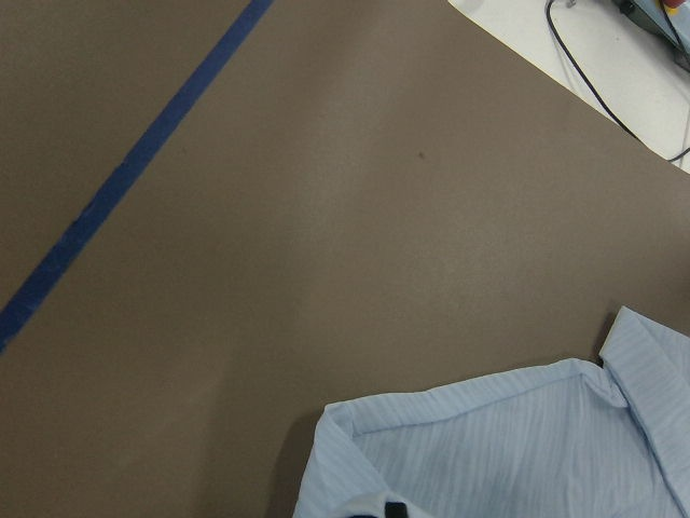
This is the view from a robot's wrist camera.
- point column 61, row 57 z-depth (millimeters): 233
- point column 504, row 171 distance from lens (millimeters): 307
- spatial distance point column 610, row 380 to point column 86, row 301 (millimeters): 278
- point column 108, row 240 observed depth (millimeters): 218
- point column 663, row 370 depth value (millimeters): 303
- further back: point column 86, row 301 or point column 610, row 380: point column 610, row 380
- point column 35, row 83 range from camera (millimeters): 225
